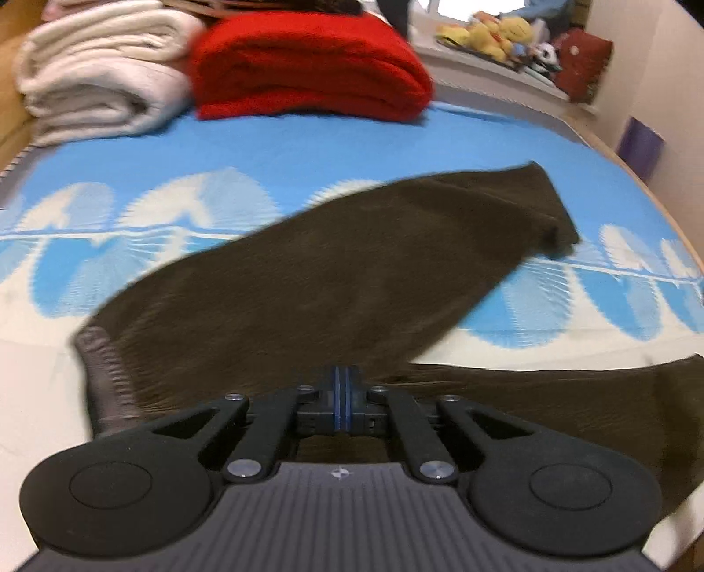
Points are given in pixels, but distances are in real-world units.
Query: Give me the direct distance from the spot at pixel (398, 244) to the spot at pixel (281, 363). No need to be exact.
Result: My estimate is 219 mm.
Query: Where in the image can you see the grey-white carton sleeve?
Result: I'd need a view that shows the grey-white carton sleeve, and this one doesn't.
Query: Where in the image can you see the blue bedspread?
Result: (273, 145)
Query: How far off is the brown pants at (335, 282) from whoever took this picture? No need to be exact.
Result: I'd estimate 377 mm.
